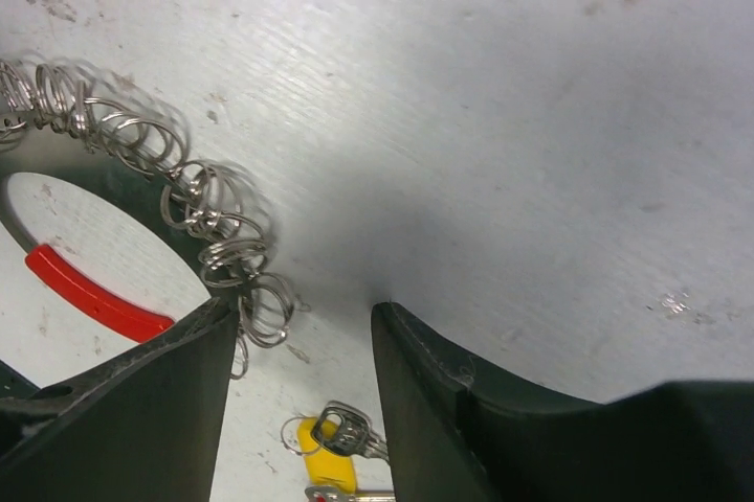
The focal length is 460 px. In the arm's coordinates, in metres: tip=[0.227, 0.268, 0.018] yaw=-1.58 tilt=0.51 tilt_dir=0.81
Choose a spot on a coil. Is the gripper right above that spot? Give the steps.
Coil: pixel (41, 91)
Where the gripper would land: (313, 288)
Error right in the image ≈ -0.103 m
Error up in the image ≈ 0.059 m
Image right, in the arm's axes = (cos(yaw), sin(yaw)) = (cos(-1.58), sin(-1.58)) = (-0.009, -1.000)
Image up, in the arm's axes = (-sin(yaw), cos(yaw)) = (1.000, -0.009)
Move = error right · image right + error up · image up = -0.103 · (-0.009, -1.000) + 0.059 · (1.000, -0.009) = (0.060, 0.102) m
New position = tip + move = (0.227, 0.268) + (0.060, 0.102) = (0.287, 0.370) m
Length of the move = √(0.060² + 0.102²) = 0.118 m
Lined up (within 0.02 m)? 0.118 ≥ 0.02, so no
